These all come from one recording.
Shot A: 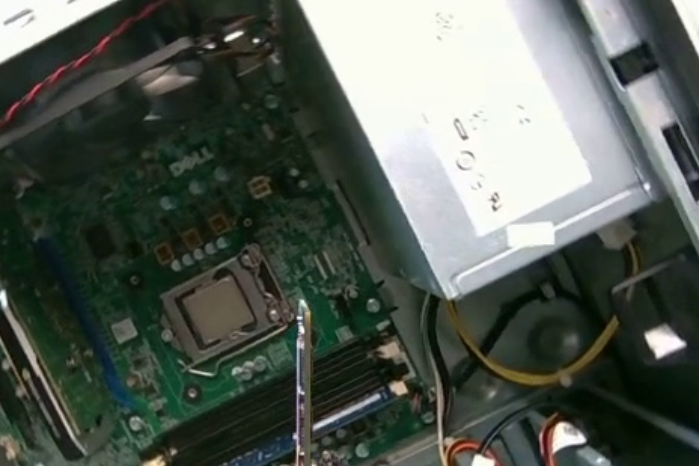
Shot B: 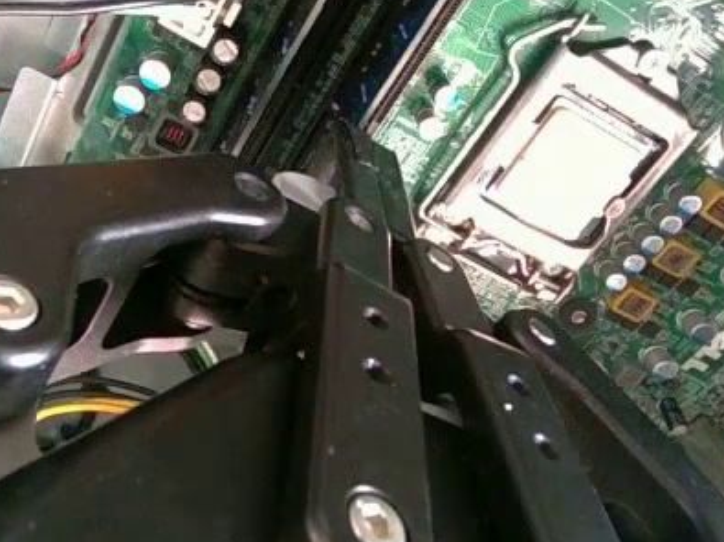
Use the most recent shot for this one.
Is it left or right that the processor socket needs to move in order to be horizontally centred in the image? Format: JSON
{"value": "left"}
